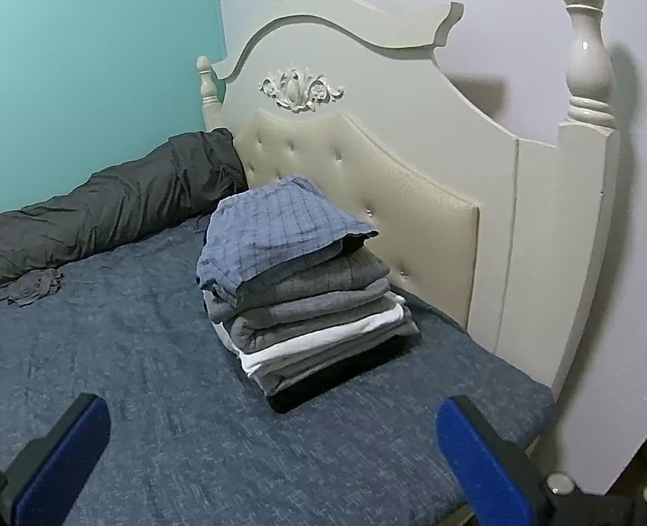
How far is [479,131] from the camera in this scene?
20.18 inches

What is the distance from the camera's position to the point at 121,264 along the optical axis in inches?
41.50

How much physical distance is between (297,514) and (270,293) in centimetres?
27.2

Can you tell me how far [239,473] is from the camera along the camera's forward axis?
42.9cm

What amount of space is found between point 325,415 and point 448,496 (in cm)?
20.1

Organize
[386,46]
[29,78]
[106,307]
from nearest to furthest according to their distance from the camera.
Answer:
[386,46]
[106,307]
[29,78]

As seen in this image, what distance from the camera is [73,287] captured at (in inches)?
37.28

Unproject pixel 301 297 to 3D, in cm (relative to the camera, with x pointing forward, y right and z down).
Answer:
(51.9, -2.9, 4.5)

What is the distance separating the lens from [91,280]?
984mm

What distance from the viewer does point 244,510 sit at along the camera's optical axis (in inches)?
14.84

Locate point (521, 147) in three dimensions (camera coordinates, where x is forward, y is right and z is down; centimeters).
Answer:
(46.4, 26.6, -15.4)

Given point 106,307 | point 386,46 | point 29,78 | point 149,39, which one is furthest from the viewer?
point 149,39

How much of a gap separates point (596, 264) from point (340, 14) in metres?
0.59

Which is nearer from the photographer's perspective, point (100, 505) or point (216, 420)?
point (100, 505)

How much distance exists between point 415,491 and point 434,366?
206mm

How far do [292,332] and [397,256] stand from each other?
1.021 ft

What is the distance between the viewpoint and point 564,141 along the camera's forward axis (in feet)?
1.27

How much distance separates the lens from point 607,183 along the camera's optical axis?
1.198 ft

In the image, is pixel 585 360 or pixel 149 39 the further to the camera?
pixel 149 39

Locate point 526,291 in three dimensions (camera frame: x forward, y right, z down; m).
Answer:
(0.525, 0.300, 0.037)

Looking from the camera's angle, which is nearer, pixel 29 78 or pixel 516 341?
pixel 516 341

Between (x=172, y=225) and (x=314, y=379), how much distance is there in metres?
0.89

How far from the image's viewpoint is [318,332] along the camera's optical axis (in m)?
0.52
